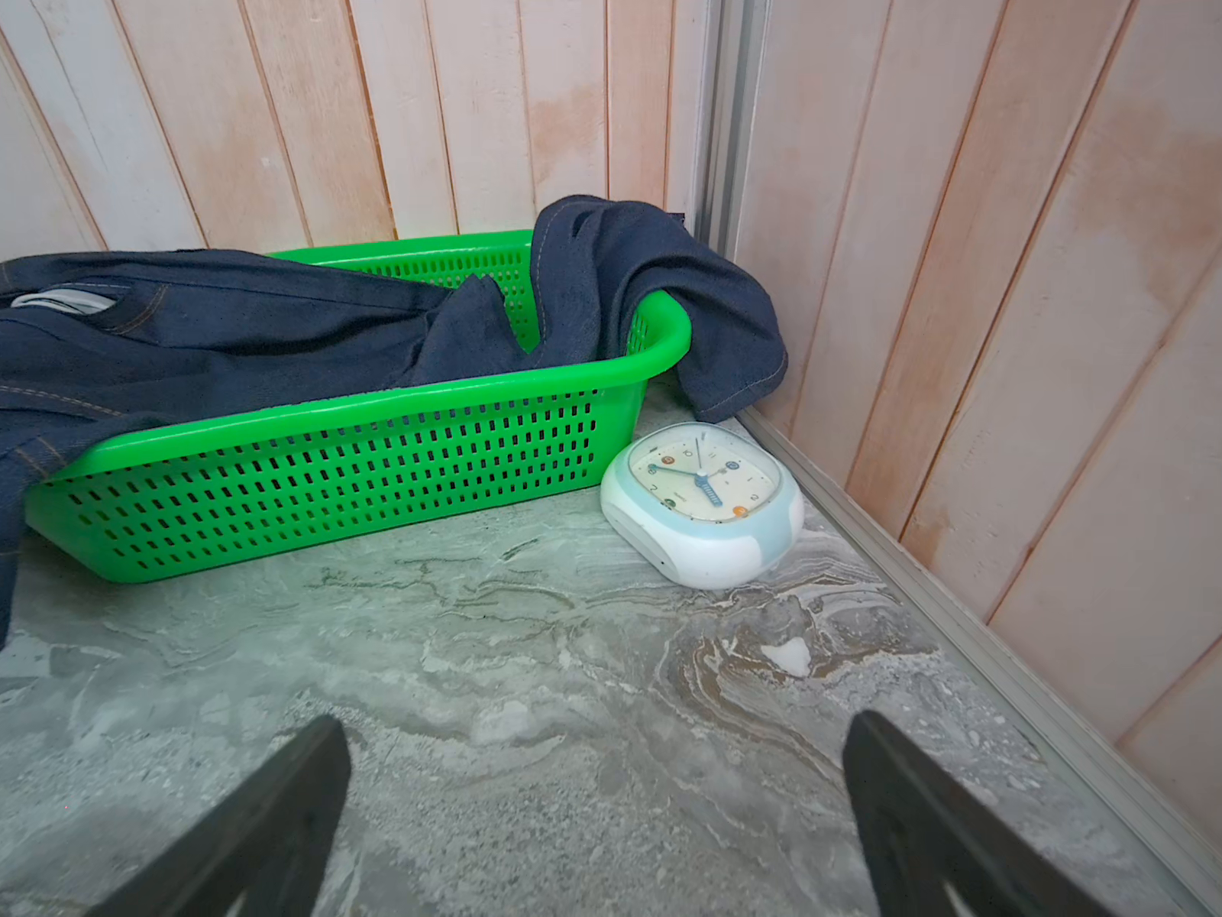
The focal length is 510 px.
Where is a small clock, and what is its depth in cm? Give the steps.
Location: (700, 498)
Opposite edges: (637, 441), (773, 564)
Size in the image = sqrt((773 - 637)^2 + (564 - 441)^2) = 183 px
Real size: about 9.9 cm
Distance = focal length * real size / size in the image = 510 * 9.9 / 183 = 27.6 cm
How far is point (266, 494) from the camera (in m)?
0.246
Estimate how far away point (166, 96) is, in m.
0.349
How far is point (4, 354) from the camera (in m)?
0.247
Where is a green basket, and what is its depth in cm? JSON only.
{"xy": [181, 498], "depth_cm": 23.5}
